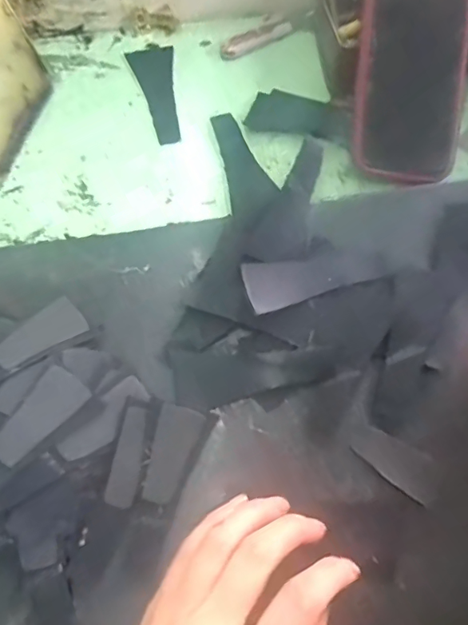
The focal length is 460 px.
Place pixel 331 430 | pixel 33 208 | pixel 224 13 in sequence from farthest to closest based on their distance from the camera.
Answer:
pixel 224 13
pixel 33 208
pixel 331 430

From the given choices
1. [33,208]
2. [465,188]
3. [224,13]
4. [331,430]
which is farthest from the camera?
[224,13]

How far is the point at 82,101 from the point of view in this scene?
39.9cm

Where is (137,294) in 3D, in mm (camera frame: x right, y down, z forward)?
(-66, -12, 316)

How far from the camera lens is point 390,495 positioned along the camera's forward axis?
0.898 ft

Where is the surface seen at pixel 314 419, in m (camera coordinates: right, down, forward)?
(0.050, 0.066, 0.287)

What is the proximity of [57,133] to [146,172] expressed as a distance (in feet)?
0.275

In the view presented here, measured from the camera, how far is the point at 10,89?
367mm

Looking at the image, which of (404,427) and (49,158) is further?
(49,158)

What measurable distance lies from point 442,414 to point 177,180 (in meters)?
0.259

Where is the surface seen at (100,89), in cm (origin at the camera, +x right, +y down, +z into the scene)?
(-11.6, -19.3, 40.2)

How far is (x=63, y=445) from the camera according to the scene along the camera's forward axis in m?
0.260

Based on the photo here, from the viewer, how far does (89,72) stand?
1.339 ft

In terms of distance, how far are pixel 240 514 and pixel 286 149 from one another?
278 mm

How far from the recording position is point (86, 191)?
37.1cm

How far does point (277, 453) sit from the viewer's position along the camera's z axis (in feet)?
0.930

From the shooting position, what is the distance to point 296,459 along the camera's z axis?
0.282 meters

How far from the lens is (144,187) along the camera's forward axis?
37.4 cm

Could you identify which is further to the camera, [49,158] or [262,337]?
[49,158]

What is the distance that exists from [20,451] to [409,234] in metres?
0.278

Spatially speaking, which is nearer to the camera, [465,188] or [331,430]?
[331,430]

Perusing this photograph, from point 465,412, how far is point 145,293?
8.61 inches

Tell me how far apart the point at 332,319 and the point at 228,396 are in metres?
0.083
